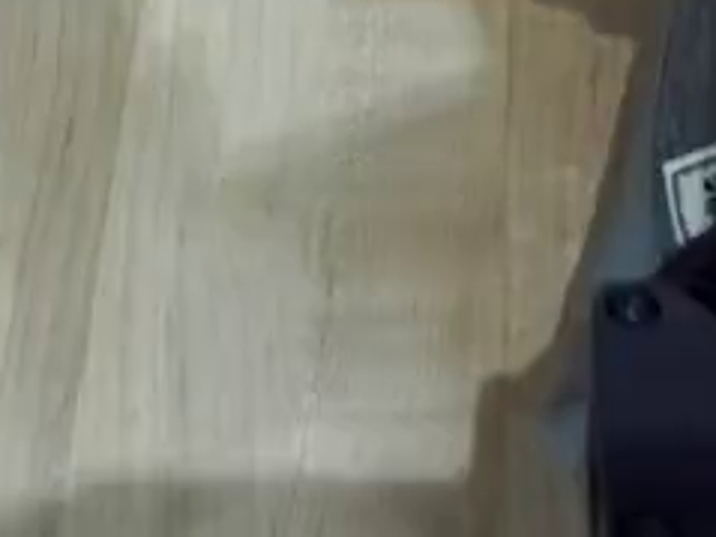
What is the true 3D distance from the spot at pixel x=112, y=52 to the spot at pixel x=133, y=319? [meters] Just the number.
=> 0.067
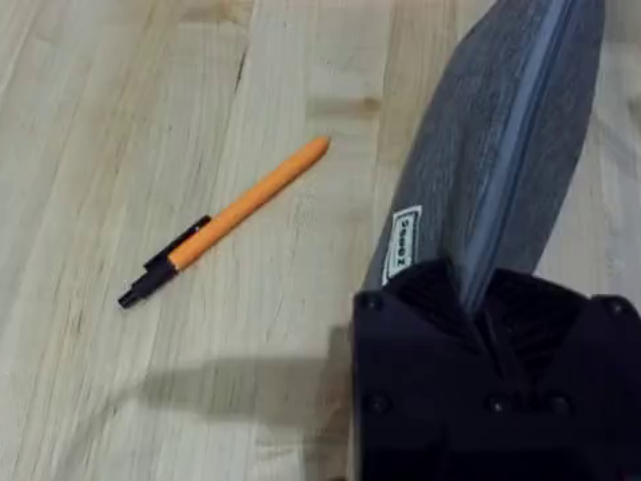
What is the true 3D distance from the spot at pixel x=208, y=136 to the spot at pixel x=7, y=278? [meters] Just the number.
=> 0.133
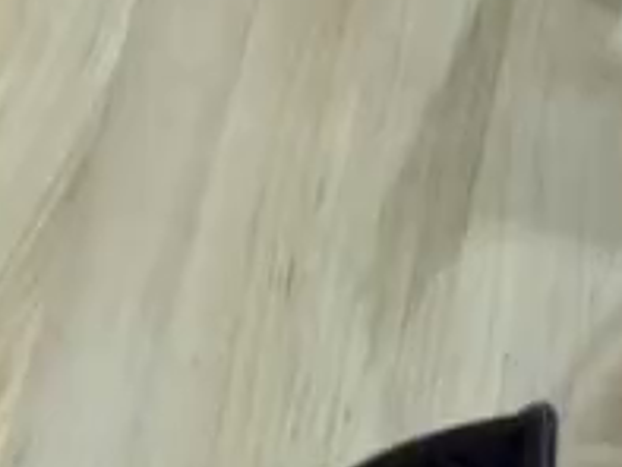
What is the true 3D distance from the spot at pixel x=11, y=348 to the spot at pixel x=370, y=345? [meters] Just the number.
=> 0.123
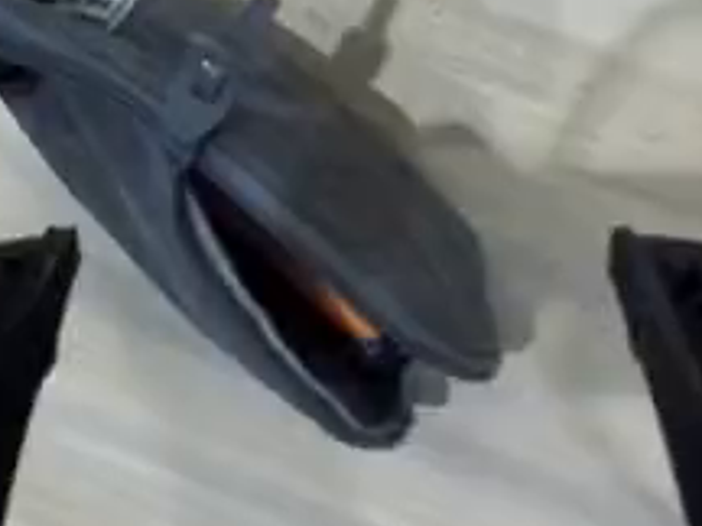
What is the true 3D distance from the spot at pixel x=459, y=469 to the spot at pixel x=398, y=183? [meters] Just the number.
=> 0.119
